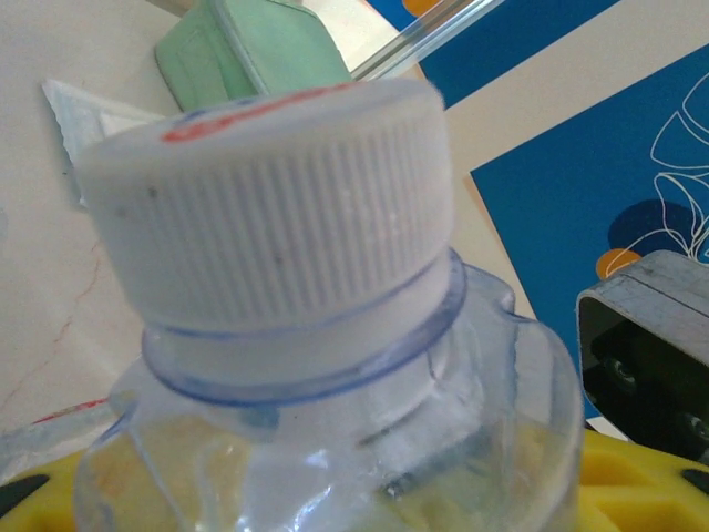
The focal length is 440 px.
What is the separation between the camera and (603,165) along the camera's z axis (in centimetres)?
61.1

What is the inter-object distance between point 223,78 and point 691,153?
1.918 ft

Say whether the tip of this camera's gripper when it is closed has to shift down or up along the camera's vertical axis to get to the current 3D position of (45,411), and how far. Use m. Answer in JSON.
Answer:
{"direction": "down", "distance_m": 0.040}

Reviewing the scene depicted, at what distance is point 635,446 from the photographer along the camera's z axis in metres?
0.07

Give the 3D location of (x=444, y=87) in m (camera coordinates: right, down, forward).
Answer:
(0.147, -0.292, 0.710)

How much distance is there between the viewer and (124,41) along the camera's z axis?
372 mm

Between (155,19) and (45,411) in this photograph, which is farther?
(155,19)

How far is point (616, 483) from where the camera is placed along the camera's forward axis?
67mm

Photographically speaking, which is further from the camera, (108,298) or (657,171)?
(657,171)

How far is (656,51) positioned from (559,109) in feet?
0.42

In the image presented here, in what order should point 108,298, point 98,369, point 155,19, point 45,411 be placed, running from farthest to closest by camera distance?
point 155,19 > point 108,298 > point 98,369 > point 45,411

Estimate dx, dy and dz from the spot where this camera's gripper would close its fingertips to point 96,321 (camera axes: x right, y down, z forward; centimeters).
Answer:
(-15.7, -0.1, 16.6)

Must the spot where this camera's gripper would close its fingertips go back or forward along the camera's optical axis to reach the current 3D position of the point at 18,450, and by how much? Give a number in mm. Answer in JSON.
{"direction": "forward", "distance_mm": 76}

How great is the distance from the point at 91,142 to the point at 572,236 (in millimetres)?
606

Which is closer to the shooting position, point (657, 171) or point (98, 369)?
point (98, 369)

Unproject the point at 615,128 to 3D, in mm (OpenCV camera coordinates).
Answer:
(362, -191, 601)

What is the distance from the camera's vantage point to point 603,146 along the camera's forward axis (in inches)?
24.00

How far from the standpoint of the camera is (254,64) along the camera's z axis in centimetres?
35.4

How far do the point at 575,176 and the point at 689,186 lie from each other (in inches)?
5.39

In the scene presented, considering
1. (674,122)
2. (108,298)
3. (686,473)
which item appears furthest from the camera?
(674,122)

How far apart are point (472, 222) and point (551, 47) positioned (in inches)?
10.92

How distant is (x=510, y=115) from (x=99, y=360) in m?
0.64

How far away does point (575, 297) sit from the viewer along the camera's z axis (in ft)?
2.10

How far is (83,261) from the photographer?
0.27 metres

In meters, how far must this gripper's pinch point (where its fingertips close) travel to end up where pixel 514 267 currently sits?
0.64

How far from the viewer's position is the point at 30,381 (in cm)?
22.0

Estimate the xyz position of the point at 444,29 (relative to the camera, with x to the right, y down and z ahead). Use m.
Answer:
(0.142, -0.375, 0.687)
